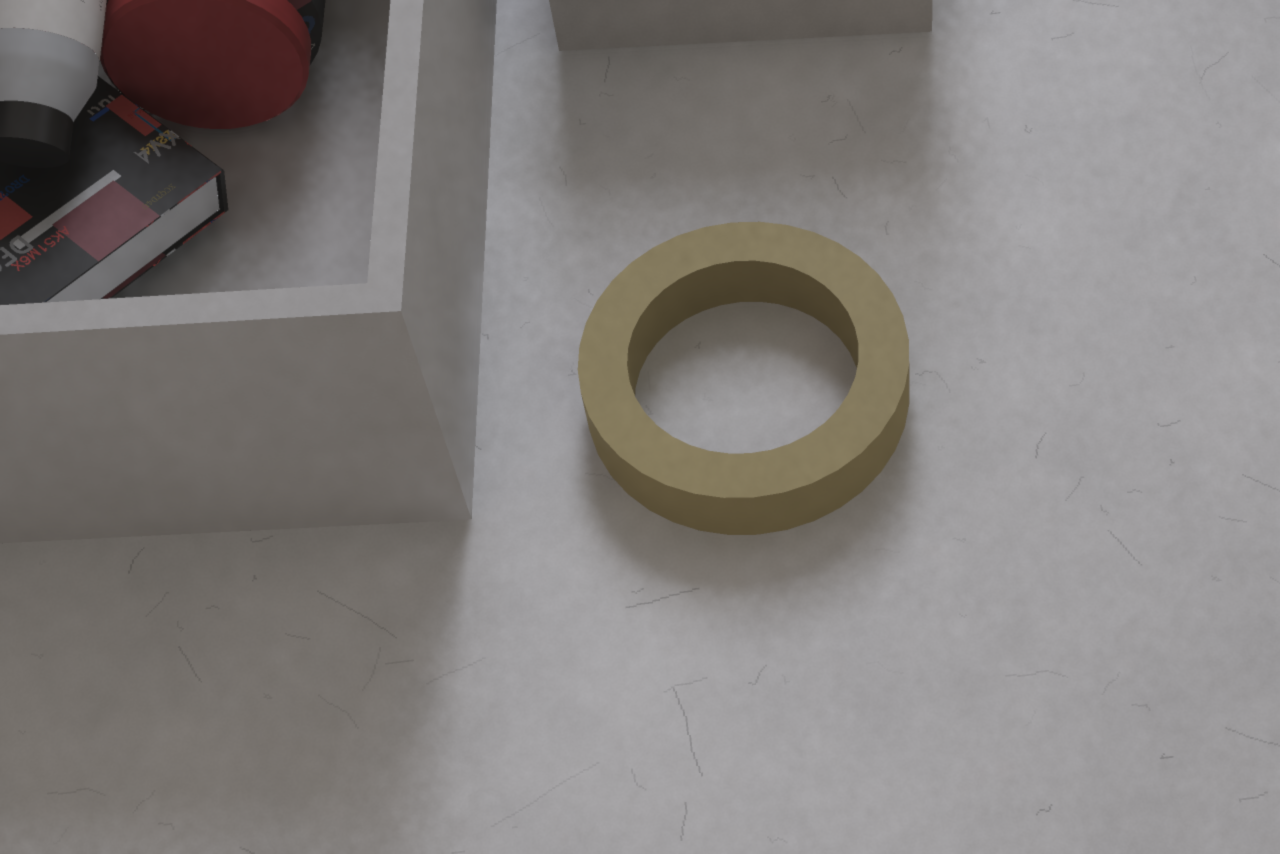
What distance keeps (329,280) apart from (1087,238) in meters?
0.27

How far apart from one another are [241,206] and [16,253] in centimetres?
9.0

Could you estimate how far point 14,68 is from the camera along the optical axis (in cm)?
74.6

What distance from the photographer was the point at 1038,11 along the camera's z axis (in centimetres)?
82.6

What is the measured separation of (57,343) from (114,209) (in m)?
0.13

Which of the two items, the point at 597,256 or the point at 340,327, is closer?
the point at 340,327

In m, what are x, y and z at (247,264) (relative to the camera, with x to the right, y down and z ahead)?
(-0.140, -0.058, 0.798)

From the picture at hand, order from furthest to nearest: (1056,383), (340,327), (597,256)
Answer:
1. (597,256)
2. (1056,383)
3. (340,327)

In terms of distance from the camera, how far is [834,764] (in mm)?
676

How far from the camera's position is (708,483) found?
0.70 m

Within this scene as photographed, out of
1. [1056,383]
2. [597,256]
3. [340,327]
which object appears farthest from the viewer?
[597,256]

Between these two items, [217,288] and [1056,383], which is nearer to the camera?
[1056,383]

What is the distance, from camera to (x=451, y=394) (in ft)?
2.33

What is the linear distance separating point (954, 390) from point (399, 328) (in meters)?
0.20

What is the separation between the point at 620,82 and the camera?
829 mm

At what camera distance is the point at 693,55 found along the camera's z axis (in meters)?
0.83

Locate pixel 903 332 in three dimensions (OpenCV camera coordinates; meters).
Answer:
(0.086, -0.031, 0.728)

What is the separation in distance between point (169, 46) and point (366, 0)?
9.9 centimetres

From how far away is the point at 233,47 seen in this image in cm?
78.8

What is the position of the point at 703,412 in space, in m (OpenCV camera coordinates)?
(0.021, -0.005, 0.748)

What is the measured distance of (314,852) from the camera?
679 mm

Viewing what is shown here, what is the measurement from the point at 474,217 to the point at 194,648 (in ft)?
0.58

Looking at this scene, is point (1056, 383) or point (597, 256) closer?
point (1056, 383)
